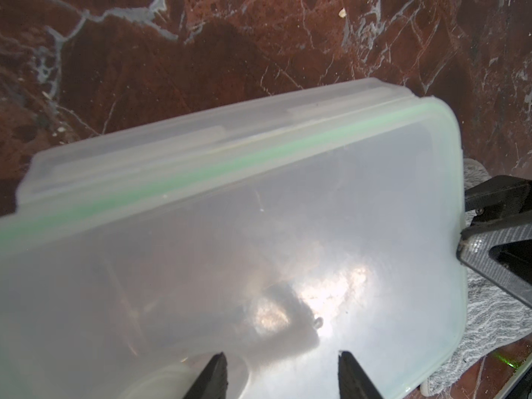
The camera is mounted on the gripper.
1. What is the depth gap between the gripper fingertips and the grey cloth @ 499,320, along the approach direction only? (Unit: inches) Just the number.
6.3
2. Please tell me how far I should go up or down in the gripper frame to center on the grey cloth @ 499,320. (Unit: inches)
5.8 down
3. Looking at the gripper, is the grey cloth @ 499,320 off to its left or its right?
right
